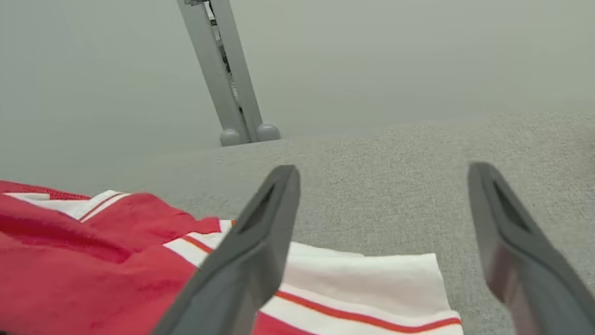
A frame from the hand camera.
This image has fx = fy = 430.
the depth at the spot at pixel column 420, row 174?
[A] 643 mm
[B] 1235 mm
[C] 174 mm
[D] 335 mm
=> [D]
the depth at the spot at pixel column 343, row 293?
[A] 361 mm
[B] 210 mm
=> [B]
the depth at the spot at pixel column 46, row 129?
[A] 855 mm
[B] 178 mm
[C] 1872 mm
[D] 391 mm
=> [A]
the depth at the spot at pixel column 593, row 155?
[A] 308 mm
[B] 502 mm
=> [A]
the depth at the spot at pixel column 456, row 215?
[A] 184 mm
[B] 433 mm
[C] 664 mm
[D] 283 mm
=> [D]
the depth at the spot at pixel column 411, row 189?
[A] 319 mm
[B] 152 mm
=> [A]
